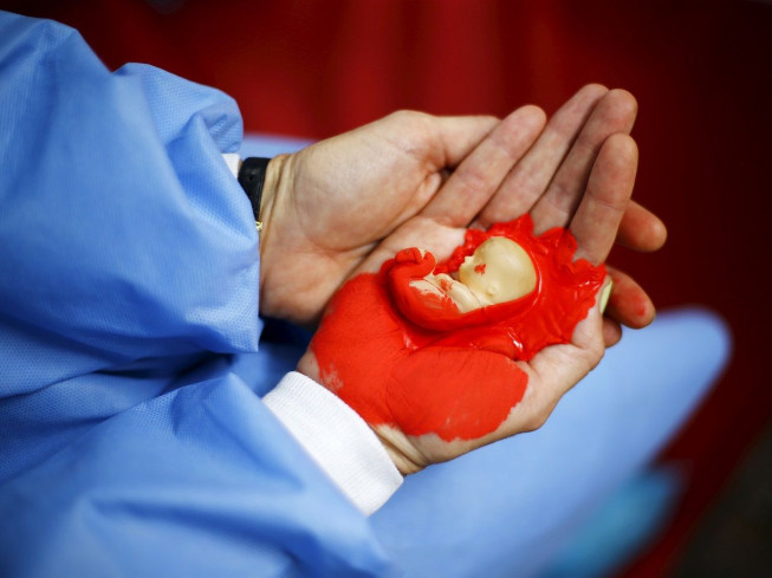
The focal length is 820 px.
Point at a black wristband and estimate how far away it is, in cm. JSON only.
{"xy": [253, 181], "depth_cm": 39.5}
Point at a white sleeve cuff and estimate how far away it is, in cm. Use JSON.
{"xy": [336, 440], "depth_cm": 34.5}
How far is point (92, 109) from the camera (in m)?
0.32
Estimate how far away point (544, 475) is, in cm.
42.7
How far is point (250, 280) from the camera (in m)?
0.36
